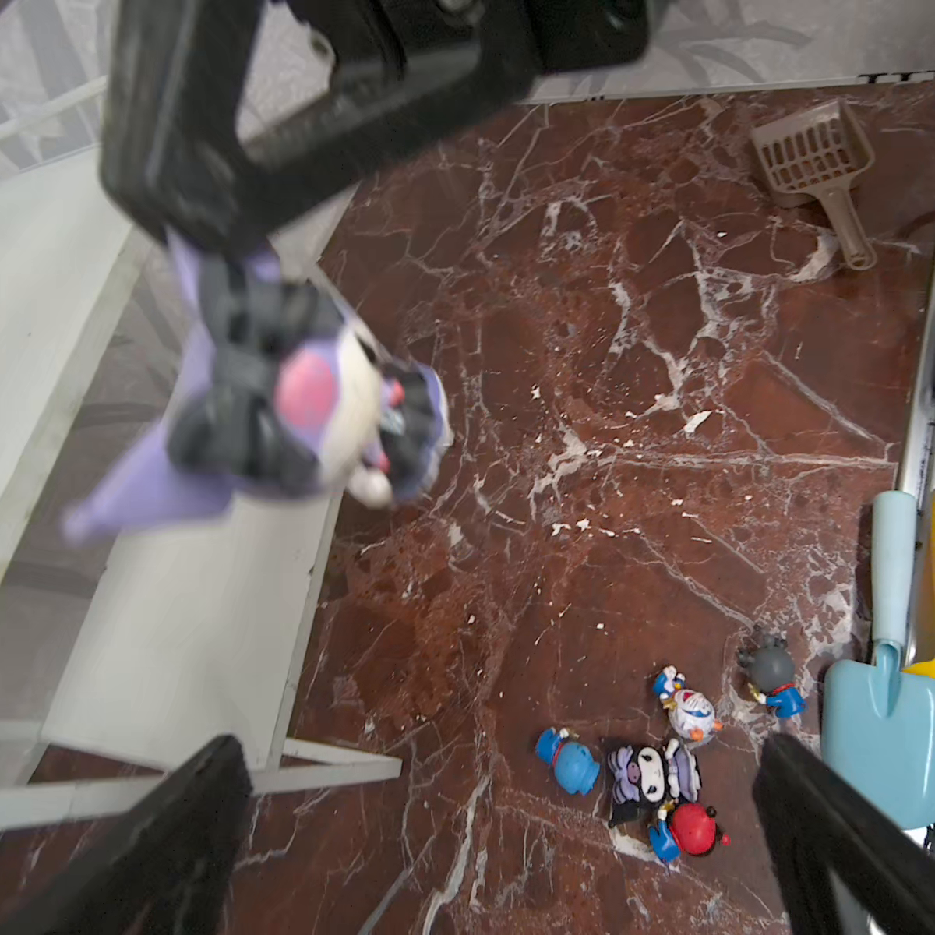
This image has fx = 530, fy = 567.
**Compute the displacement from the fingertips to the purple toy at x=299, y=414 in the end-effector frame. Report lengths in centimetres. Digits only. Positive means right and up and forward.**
-3.1, 5.8, 1.6

